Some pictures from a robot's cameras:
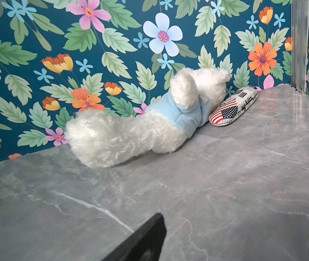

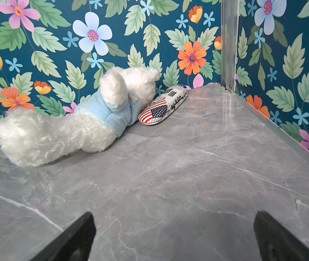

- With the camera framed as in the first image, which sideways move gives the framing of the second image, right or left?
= right
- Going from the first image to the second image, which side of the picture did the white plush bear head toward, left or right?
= left
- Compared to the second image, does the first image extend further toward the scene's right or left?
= left
